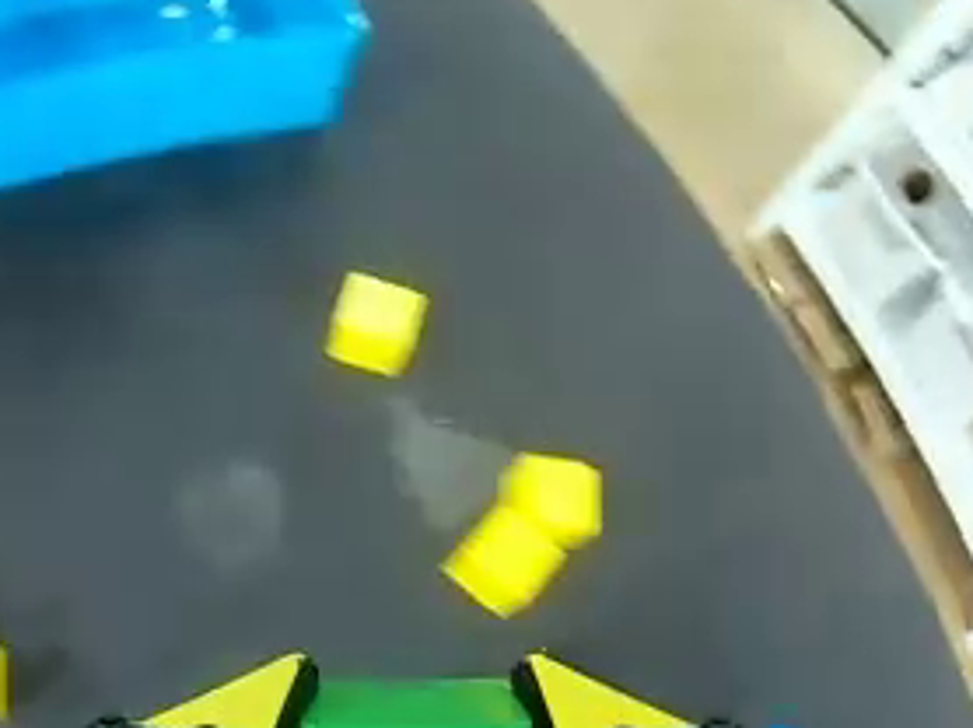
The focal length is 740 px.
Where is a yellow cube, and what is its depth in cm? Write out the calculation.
Location: (376, 316)
Opposite edges: (333, 311), (416, 338)
Size in the image = sqrt((416 - 333)^2 + (338 - 311)^2) = 87 px
Physical size ≈ 3.9 cm
Distance from the camera = focal length * physical size / size in the image = 740 * 3.9 / 87 = 33.2 cm
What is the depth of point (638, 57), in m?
1.789
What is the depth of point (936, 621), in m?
0.374
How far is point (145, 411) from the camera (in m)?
0.306
